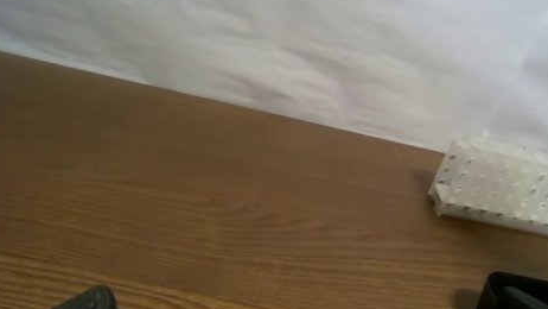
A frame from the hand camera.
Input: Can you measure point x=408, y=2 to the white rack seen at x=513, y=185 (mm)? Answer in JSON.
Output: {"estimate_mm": 285}
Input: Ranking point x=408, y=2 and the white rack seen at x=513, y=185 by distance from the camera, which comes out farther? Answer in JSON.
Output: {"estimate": "point x=408, y=2"}
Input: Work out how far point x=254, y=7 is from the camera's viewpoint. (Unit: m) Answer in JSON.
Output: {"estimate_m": 0.567}
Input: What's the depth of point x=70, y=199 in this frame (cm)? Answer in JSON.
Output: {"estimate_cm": 38.4}
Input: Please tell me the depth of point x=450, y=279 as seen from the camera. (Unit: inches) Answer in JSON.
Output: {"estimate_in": 14.5}
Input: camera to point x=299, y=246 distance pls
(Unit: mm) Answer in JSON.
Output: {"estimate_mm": 377}
